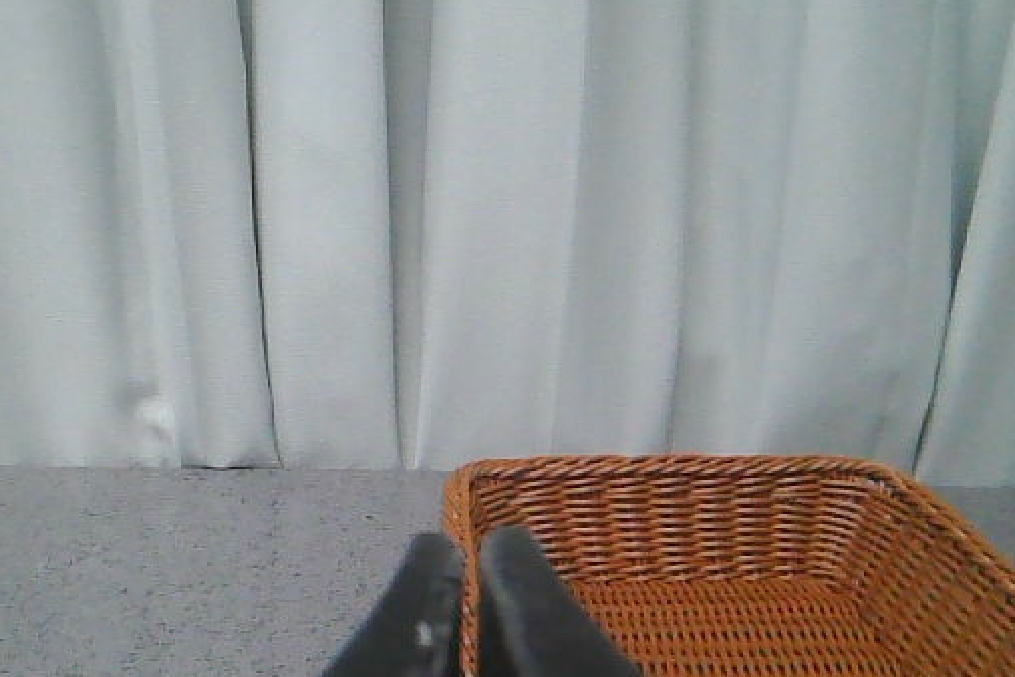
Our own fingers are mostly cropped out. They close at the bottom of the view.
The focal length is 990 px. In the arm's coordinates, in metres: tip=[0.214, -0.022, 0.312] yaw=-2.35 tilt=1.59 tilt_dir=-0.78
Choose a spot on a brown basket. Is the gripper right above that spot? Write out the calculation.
Brown basket: pixel (788, 607)
Where the gripper would land: below the image
Offset right in the image ≈ 0.181 m
Offset up in the image ≈ 0.326 m
Image right, in the arm's axes = (cos(yaw), sin(yaw)) = (cos(-2.35), sin(-2.35)) = (-0.703, -0.711)
Image up, in the arm's axes = (-sin(yaw), cos(yaw)) = (0.711, -0.703)
Move = offset right × image right + offset up × image up = 0.181 × (-0.703, -0.711) + 0.326 × (0.711, -0.703) = (0.105, -0.358) m
New position = tip + move = (0.214, -0.022) + (0.105, -0.358) = (0.319, -0.380) m
Distance to move = √(0.105² + (-0.358)²) = 0.373 m
Lined up (within 0.02 m)? 0.373 ≥ 0.02, so no
